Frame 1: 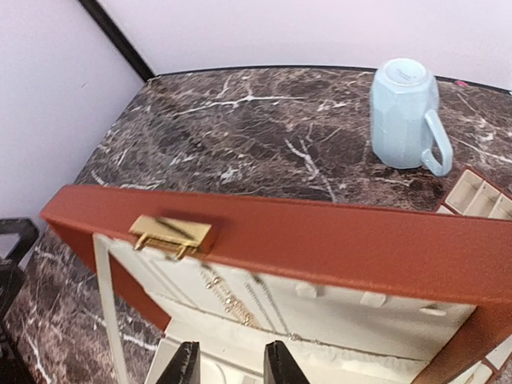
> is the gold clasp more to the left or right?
left
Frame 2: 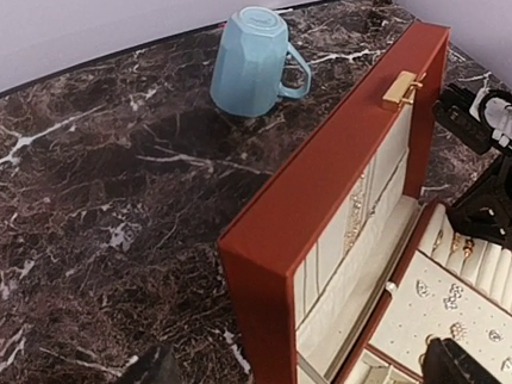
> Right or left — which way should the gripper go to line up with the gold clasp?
right
